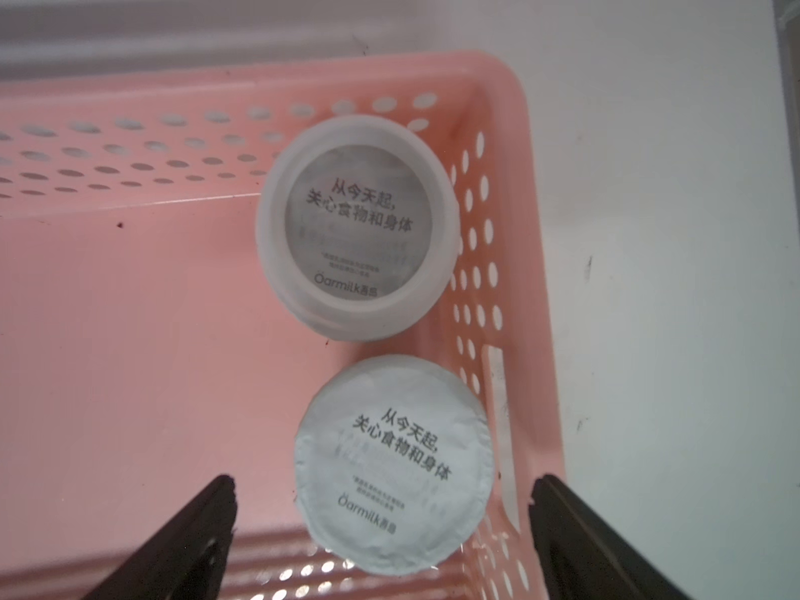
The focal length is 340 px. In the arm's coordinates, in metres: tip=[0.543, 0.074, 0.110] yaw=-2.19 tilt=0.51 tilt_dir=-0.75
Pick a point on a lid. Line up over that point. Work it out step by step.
Lid: at (393, 443)
Going straight down, the gripper lands at: (380, 470)
Error right in the picture ≈ 0.004 m
Error up in the picture ≈ 0.008 m
Picture right, in the arm's axes = (cos(yaw), sin(yaw)) = (cos(-2.19), sin(-2.19)) = (-0.580, -0.814)
Picture up, in the arm's axes = (-sin(yaw), cos(yaw)) = (0.814, -0.580)
Move = error right × picture right + error up × picture up = 0.004 × (-0.580, -0.814) + 0.008 × (0.814, -0.580) = (0.004, -0.008) m
New position = tip + move = (0.543, 0.074) + (0.004, -0.008) = (0.547, 0.066) m
Length of the move = √(0.004² + (-0.008)²) = 0.009 m
Already lined up (within 0.02 m)? 0.009 < 0.02, so yes
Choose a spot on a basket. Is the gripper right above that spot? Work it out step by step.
Basket: at (111, 369)
Going straight down, the gripper lands at: (380, 470)
Error right in the picture ≈ -0.136 m
Error up in the picture ≈ 0.019 m
Picture right, in the arm's axes = (cos(yaw), sin(yaw)) = (cos(-2.19), sin(-2.19)) = (-0.580, -0.814)
Picture up, in the arm's axes = (-sin(yaw), cos(yaw)) = (0.814, -0.580)
Move = error right × picture right + error up × picture up = -0.136 × (-0.580, -0.814) + 0.019 × (0.814, -0.580) = (0.094, 0.100) m
New position = tip + move = (0.543, 0.074) + (0.094, 0.100) = (0.637, 0.174) m
Length of the move = √(0.094² + 0.100²) = 0.137 m
Lined up (within 0.02 m)? 0.137 ≥ 0.02, so no
